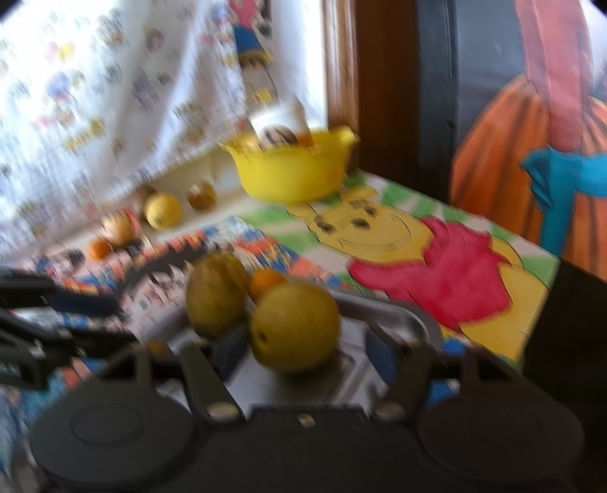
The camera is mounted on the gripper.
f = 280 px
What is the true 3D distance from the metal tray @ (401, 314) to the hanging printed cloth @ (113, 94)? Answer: Just about 44.8 centimetres.
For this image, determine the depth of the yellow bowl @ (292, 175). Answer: The camera is 36.3 centimetres from the yellow bowl @ (292, 175).
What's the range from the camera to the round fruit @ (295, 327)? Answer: It's about 13.2 centimetres away.
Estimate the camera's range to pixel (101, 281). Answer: I'd say 27.5 centimetres.
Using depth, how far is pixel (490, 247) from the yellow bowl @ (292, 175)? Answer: Just about 27.0 centimetres.
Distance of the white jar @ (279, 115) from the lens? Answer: Maybe 35.0 centimetres.
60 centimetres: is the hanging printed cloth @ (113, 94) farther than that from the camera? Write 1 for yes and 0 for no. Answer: 0
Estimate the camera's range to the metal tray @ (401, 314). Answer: 18.9 centimetres, roughly.
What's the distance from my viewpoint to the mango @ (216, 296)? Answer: The camera is 19.4 centimetres from the mango @ (216, 296).
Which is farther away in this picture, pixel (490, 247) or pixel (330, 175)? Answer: Pixel (330, 175).
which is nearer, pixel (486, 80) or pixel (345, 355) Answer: pixel (345, 355)
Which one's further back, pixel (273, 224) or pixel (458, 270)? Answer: The more distant is pixel (273, 224).
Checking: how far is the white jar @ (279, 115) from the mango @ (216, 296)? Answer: About 27.4 centimetres, straight-line.
